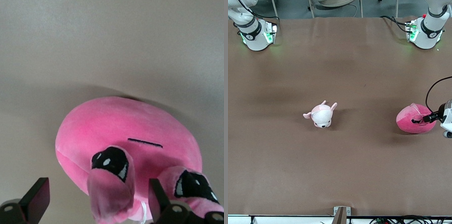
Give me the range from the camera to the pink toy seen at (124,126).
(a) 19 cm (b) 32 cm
a
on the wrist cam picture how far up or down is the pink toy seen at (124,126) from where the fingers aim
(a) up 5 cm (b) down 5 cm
a
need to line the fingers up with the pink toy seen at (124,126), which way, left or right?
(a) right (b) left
a
